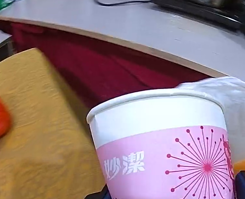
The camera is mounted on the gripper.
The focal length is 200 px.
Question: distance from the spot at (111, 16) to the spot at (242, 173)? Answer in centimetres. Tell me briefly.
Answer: They're about 51.9 cm apart.

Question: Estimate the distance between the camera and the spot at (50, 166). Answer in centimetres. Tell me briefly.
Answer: 25.2 cm from the camera.

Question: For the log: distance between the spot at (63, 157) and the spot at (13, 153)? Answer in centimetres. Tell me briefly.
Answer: 9.0 cm or so.

